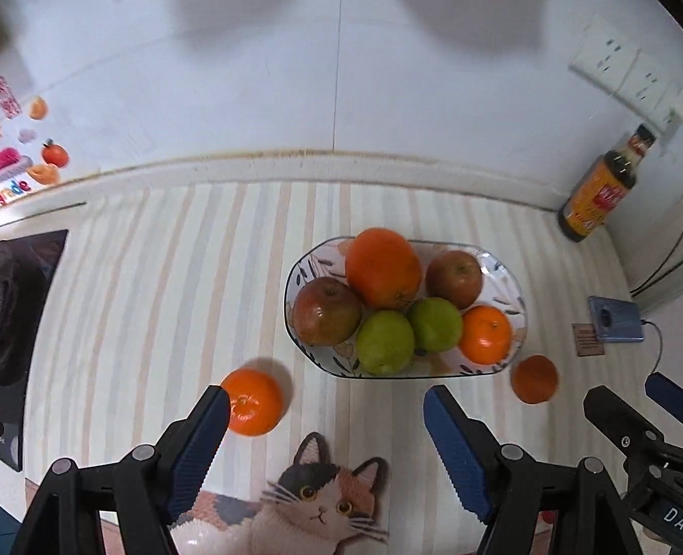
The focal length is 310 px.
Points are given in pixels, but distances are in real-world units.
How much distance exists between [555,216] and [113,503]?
0.610 meters

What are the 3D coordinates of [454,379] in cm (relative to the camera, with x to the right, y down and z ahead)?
(12.4, 10.8, 31.0)

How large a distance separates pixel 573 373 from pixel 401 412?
0.254 metres

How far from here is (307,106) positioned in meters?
0.327

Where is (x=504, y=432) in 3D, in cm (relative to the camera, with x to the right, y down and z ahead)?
(18.6, 16.8, 28.3)

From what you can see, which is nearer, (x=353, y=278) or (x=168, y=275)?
(x=353, y=278)

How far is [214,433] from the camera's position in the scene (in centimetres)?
8.9

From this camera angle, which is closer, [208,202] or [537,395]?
[537,395]

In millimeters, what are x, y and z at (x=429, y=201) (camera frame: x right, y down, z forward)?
(125, -110, 423)

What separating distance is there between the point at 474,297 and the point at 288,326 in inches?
7.55

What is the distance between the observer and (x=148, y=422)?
10.30 inches

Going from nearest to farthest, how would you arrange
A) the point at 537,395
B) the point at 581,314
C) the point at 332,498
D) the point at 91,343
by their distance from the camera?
the point at 332,498 → the point at 537,395 → the point at 91,343 → the point at 581,314

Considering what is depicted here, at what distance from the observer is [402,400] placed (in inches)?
11.68

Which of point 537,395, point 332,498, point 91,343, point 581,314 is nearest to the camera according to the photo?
point 332,498

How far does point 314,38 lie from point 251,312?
302mm

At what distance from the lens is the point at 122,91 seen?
258mm

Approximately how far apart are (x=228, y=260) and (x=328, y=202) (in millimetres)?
150

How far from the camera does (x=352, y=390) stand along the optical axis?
0.299 m

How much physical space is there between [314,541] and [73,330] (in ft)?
1.284

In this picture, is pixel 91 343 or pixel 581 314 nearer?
pixel 91 343

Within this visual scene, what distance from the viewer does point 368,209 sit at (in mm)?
407

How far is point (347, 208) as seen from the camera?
15.93 inches

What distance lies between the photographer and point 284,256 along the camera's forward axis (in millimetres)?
365
